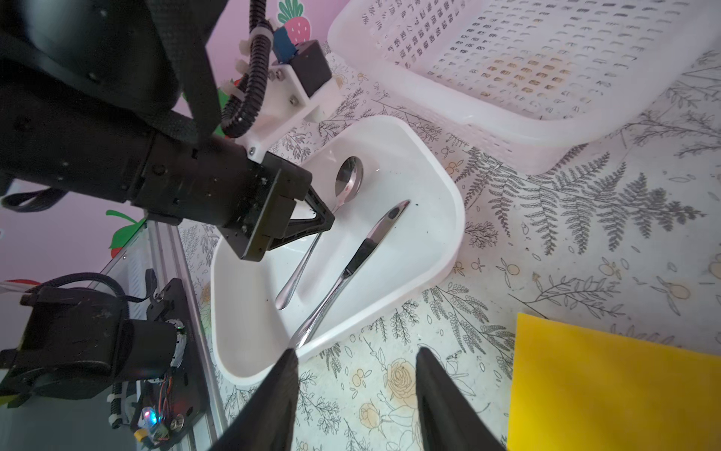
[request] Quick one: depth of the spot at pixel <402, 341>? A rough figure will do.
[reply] Approximately 22 cm.
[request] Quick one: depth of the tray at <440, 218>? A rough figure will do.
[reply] Approximately 24 cm.
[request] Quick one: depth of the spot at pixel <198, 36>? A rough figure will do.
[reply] Approximately 10 cm.
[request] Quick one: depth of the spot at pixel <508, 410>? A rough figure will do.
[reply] Approximately 17 cm.
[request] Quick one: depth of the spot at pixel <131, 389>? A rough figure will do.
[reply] Approximately 33 cm.
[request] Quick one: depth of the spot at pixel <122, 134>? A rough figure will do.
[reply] Approximately 12 cm.
